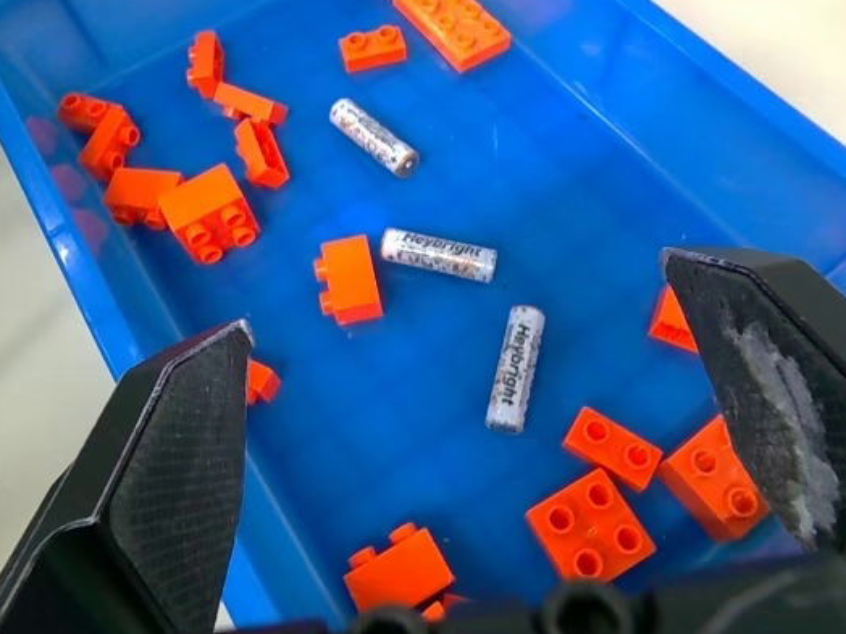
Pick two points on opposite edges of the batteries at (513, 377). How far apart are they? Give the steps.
Real size ≈ 4.5 cm
Endpoints: (503, 430), (528, 305)
Size in the image = √((528 − 503)² + (430 − 305)²) = 127 px
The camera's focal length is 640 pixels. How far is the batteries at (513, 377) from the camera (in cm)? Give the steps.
Depth = focal length × real size ÷ size in the image = 640 × 4.5 ÷ 127 = 22.7 cm
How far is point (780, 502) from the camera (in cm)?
7.4
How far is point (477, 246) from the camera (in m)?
0.25
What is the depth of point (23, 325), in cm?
24.8
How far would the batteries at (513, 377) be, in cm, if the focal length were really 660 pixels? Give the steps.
Depth = focal length × real size ÷ size in the image = 660 × 4.5 ÷ 127 = 23.4 cm
